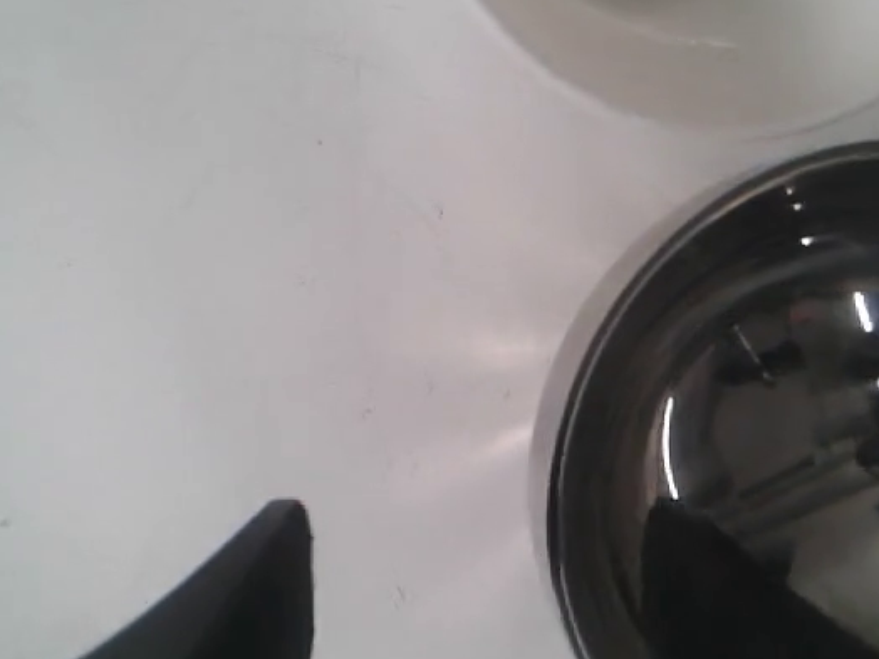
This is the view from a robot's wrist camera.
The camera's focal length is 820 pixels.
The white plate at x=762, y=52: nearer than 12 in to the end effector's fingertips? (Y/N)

Y.

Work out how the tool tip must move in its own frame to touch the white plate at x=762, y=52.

Right 2.4 in / up 2.6 in / forward 3.4 in.

